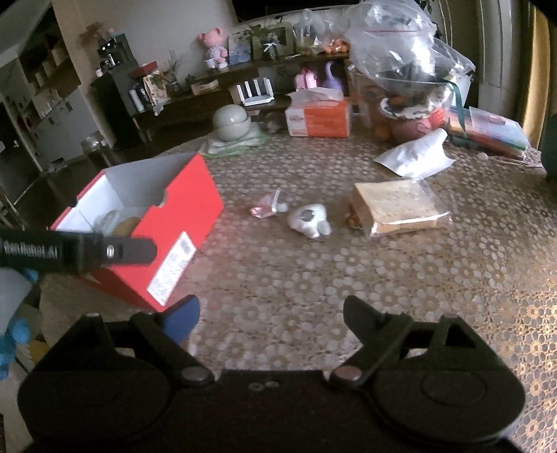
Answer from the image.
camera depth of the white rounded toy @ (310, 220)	12.9 in
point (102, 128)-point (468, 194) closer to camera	Point (468, 194)
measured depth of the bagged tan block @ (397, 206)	11.5 in
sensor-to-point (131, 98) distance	78.3 in
